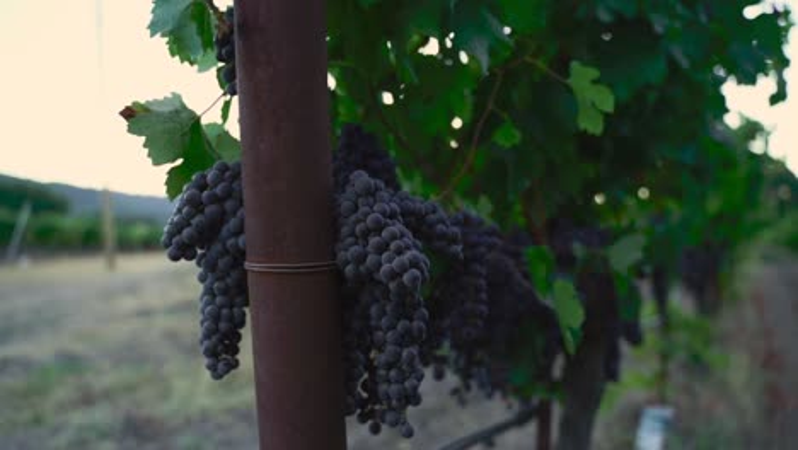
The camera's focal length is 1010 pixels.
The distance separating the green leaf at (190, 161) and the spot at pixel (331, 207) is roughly 18.2 centimeters.
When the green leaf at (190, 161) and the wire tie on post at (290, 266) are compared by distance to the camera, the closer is the wire tie on post.
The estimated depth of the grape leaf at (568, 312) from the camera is 105.8 centimeters.
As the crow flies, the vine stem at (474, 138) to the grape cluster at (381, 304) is 31.3 centimeters.
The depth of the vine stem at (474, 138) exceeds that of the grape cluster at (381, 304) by 25.8 centimeters.
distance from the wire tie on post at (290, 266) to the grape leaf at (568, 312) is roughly 39.7 centimeters
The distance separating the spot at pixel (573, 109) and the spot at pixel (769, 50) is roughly 23.8 centimeters.
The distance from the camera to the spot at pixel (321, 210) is 78.0 centimeters.
